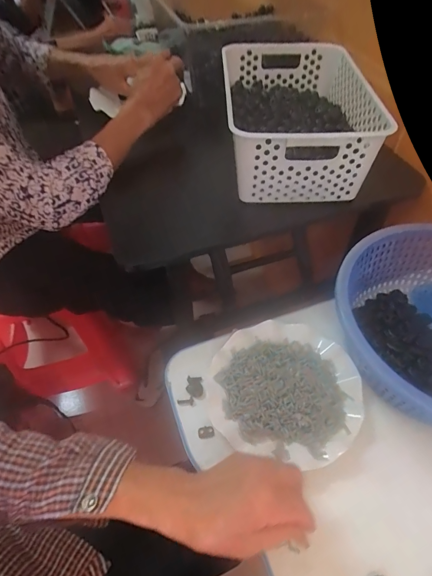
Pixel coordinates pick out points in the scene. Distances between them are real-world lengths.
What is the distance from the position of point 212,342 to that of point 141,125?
39.2 cm

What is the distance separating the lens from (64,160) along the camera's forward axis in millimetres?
492

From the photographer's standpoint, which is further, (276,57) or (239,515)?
(276,57)

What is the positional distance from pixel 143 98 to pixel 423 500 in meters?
0.690

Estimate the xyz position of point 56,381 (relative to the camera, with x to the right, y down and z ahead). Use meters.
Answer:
(-0.450, 0.264, 0.975)

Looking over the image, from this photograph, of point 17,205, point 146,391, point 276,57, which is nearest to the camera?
point 17,205

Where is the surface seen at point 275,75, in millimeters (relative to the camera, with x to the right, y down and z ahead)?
(112, -395, 651)

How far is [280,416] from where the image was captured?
39.5 cm

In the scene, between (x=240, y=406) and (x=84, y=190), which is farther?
(x=84, y=190)

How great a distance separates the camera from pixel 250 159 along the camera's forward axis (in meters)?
0.453

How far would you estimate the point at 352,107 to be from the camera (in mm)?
548

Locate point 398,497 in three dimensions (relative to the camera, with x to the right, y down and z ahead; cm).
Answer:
(19.9, 22.9, 36.7)

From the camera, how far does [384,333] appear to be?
17.68 inches

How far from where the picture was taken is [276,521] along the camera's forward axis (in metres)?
0.281

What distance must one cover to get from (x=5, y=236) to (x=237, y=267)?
434 millimetres

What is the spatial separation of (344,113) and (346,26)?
24.1 centimetres

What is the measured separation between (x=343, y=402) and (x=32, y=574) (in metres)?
0.388

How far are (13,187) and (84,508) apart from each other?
386 millimetres

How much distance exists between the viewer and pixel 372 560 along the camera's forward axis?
0.331 metres

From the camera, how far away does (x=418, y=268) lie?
51.1 cm

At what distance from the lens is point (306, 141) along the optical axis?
420 mm

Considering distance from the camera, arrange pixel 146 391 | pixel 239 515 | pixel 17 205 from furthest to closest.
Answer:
pixel 146 391
pixel 17 205
pixel 239 515

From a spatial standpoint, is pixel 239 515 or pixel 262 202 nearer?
pixel 239 515
